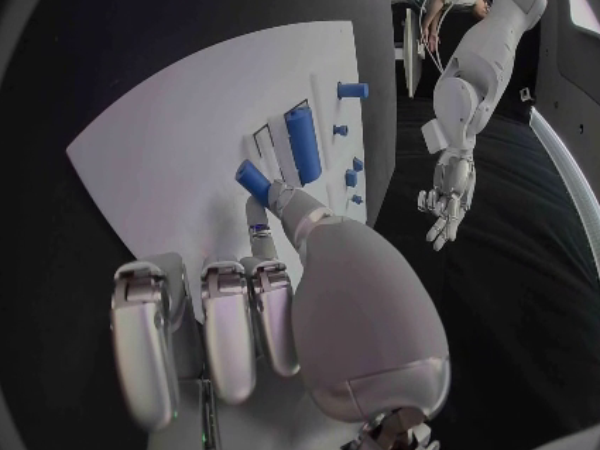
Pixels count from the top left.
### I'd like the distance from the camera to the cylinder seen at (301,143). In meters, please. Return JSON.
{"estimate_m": 0.174}

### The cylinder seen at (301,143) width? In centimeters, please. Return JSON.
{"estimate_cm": 2.5}

